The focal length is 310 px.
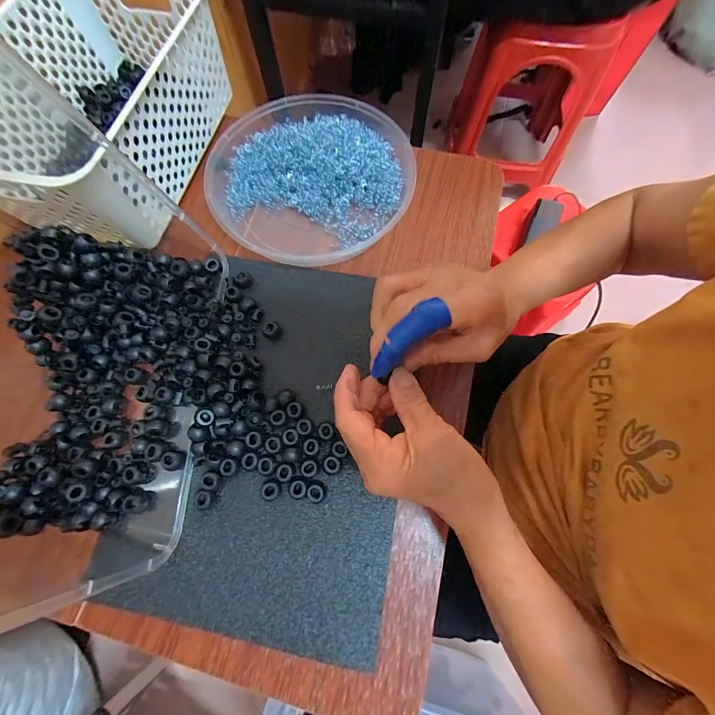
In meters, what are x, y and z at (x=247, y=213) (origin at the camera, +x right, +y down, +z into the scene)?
(-0.133, -0.174, 0.381)

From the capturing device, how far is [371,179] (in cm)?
36.9

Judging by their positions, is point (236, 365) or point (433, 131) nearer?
point (236, 365)

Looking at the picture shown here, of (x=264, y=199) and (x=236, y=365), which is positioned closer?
(x=236, y=365)

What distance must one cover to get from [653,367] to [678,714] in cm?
20.4

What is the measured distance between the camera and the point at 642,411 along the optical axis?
229 mm

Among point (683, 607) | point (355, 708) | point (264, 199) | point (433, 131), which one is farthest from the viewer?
point (433, 131)

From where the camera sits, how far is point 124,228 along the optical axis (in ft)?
1.075

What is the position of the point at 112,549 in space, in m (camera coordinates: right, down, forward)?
(-0.201, 0.157, 0.258)

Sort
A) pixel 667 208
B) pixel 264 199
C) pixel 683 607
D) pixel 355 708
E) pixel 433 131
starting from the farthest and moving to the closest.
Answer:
1. pixel 433 131
2. pixel 264 199
3. pixel 667 208
4. pixel 355 708
5. pixel 683 607

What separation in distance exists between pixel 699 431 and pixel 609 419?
0.057 metres

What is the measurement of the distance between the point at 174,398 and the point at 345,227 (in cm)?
25.8

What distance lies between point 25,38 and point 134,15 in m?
0.123

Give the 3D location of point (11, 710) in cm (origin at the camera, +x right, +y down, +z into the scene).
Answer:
(-56.4, 57.6, 51.2)

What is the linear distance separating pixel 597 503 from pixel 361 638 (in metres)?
0.211

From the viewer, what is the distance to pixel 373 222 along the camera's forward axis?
368mm

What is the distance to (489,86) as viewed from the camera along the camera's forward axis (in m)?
0.786

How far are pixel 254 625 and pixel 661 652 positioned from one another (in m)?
0.270

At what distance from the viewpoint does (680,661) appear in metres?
0.171

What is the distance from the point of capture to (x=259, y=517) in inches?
10.83

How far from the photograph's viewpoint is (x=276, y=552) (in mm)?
267

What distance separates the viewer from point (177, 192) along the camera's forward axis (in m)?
0.375

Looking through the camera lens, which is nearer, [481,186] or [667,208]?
[667,208]
